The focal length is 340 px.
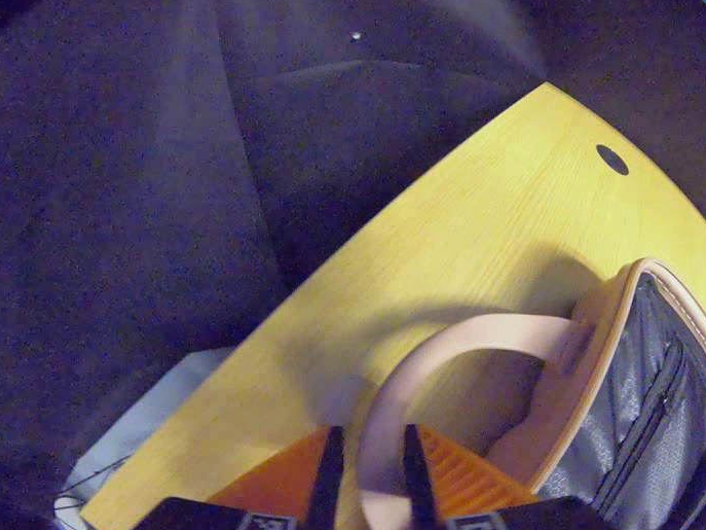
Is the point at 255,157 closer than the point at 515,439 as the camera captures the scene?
No

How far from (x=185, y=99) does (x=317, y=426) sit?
0.34m

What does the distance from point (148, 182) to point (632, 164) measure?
60.1 centimetres

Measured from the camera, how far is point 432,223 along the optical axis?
220 mm

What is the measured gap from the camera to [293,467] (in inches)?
3.76

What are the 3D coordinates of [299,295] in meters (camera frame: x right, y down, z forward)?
(-0.031, 0.020, 0.185)

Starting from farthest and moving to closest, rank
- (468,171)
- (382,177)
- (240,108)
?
(382,177) > (240,108) > (468,171)

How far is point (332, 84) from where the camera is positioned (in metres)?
0.36

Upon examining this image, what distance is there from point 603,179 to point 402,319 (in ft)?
1.03

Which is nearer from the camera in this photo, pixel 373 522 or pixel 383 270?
pixel 373 522

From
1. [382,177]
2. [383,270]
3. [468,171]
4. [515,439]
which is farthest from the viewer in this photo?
[382,177]

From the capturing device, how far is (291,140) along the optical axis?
0.39 metres

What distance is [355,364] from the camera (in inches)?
6.61

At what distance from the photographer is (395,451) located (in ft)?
0.38

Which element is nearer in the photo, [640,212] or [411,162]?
[640,212]

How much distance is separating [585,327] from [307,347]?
148 mm

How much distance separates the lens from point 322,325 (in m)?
0.18

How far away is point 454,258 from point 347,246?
70 mm

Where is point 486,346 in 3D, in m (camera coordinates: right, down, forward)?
(0.060, 0.041, 0.136)

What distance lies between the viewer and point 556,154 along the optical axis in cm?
28.7

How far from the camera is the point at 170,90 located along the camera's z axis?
241 millimetres

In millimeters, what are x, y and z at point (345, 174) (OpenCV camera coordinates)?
(-11, -145, 448)

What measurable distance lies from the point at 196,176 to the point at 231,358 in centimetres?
24.7
